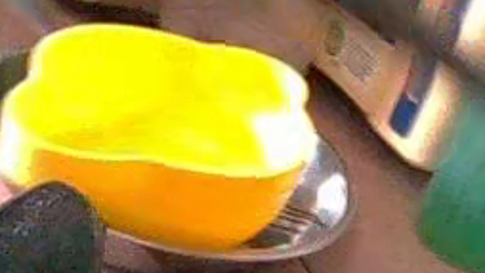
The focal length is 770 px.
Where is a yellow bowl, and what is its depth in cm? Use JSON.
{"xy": [186, 136], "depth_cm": 32.6}
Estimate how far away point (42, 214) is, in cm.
8.9
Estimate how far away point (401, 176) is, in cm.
42.0
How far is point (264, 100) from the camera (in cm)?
33.4
